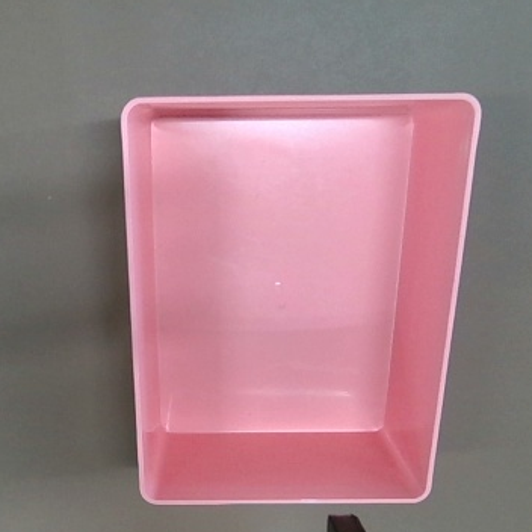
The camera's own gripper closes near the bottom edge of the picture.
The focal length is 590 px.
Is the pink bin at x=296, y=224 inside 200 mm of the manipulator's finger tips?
no
